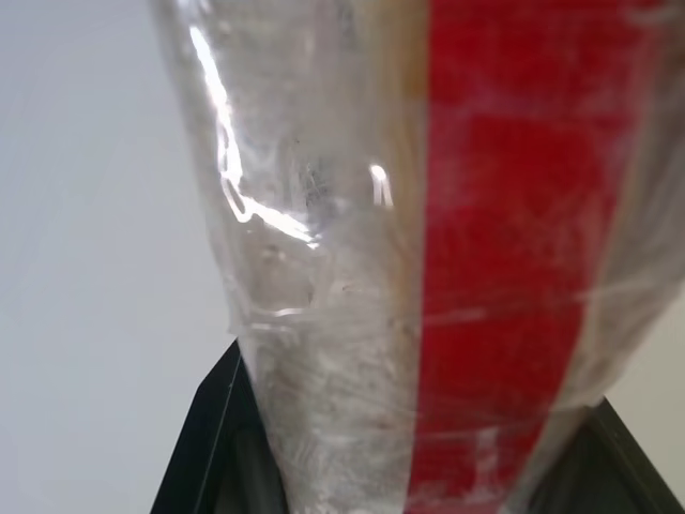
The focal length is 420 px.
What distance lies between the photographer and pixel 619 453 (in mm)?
67

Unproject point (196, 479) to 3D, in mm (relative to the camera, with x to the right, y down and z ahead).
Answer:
(-21, 31, 59)

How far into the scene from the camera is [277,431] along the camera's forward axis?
0.066 metres

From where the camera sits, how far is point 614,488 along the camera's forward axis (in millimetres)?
66

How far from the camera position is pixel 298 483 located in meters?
0.068

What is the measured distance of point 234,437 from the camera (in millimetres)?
66

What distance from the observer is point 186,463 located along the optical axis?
6.0 cm

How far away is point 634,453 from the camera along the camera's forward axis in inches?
2.62

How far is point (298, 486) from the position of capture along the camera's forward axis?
0.225ft

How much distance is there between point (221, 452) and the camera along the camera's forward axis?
6.4 centimetres
